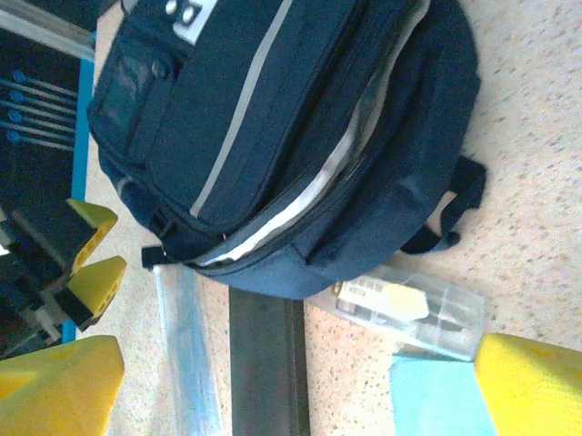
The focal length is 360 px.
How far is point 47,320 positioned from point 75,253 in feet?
0.212

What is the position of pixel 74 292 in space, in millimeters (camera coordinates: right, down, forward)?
(-216, 70, 349)

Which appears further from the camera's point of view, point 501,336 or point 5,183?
point 5,183

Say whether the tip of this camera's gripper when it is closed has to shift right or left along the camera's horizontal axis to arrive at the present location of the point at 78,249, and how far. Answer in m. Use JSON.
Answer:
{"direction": "left", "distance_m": 0.159}

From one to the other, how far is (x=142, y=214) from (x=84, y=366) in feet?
1.125

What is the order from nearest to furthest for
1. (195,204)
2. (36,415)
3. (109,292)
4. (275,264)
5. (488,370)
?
(36,415) → (488,370) → (275,264) → (195,204) → (109,292)

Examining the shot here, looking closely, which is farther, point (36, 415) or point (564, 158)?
point (564, 158)

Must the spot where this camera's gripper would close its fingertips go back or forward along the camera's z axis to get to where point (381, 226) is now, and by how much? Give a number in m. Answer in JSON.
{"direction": "forward", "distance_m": 0.110}

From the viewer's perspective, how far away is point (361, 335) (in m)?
0.271

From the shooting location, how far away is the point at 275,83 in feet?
0.823

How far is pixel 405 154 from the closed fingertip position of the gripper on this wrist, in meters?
0.137

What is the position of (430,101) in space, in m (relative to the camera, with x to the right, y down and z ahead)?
(0.076, -0.066, 0.194)

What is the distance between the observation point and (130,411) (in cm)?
47.0

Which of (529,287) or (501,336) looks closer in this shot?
(501,336)

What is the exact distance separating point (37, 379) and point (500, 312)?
0.753ft

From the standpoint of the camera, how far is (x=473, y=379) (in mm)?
209

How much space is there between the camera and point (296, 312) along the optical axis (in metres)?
0.296

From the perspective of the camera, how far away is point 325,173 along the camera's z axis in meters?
0.203

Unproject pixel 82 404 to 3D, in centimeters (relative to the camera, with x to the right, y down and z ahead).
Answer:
(-4.7, 4.1, 7.9)

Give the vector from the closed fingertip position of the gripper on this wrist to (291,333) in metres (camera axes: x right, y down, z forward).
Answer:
(-0.002, 0.057, 0.197)

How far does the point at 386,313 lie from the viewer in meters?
0.243

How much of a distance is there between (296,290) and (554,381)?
199 mm

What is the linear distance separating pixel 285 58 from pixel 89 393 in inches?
9.02

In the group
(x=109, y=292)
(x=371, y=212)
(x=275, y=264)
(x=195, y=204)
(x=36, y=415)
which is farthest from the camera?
(x=109, y=292)

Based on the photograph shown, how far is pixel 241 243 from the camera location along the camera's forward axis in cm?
23.7

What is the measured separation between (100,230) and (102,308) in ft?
0.372

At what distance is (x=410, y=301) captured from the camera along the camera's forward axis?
9.18 inches
